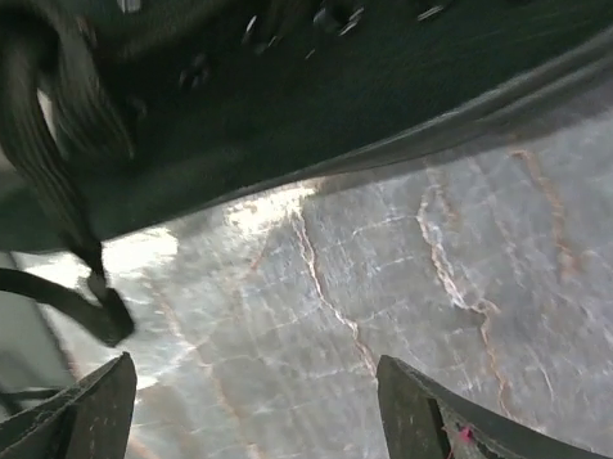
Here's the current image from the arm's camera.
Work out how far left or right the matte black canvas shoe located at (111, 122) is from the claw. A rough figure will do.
About 3 centimeters left.
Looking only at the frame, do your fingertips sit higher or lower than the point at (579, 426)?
The fingertips are higher in the frame.
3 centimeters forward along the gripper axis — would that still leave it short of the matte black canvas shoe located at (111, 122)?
No
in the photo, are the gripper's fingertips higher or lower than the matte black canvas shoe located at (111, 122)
The gripper's fingertips are lower in the photo.
